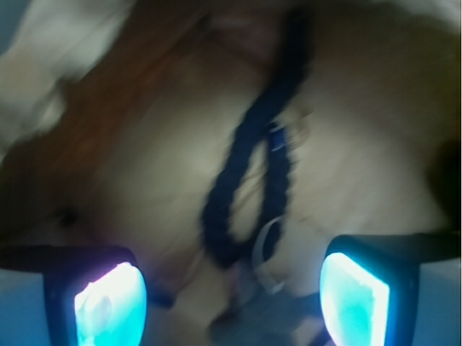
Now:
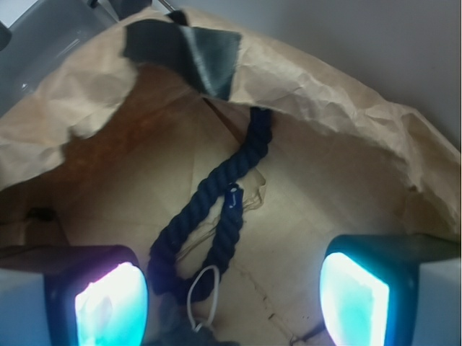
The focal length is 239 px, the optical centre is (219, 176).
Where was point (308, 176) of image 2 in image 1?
[353, 95]
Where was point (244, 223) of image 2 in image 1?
[292, 165]
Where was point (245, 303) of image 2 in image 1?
[311, 249]
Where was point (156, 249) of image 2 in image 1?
[207, 217]
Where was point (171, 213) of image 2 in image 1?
[208, 176]
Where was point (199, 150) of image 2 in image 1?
[220, 95]
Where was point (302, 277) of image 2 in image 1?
[367, 206]
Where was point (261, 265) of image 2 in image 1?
[320, 206]
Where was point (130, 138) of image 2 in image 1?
[136, 102]
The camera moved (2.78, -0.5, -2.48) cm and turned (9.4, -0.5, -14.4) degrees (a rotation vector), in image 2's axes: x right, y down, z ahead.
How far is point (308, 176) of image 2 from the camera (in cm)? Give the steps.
Match in image 1: (353, 95)
Lens distortion: small
Corrected for the turn = (353, 95) rotated by (-9.4, 0.5, 14.4) degrees = (363, 171)
Parallax in x = 363 - 308 = 55 px
Pixels from centre = 363 - 219 = 144 px
Depth = (focal length * move right - pixels from centre * move ahead) / parallax = (239 * 2.78 - 144 * (-2.48)) / 55 = (664.42 - (-357.12)) / 55 = 1021.54 / 55 = 18.6 cm
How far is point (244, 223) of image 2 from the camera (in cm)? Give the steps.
Match in image 1: (292, 165)
Lens distortion: small
Corrected for the turn = (292, 165) rotated by (-9.4, 0.5, 14.4) degrees = (291, 223)
Parallax in x = 291 - 244 = 47 px
Pixels from centre = 291 - 219 = 72 px
Depth = (focal length * move right - pixels from centre * move ahead) / parallax = (239 * 2.78 - 72 * (-2.48)) / 47 = (664.42 - (-178.56)) / 47 = 842.98 / 47 = 17.9 cm
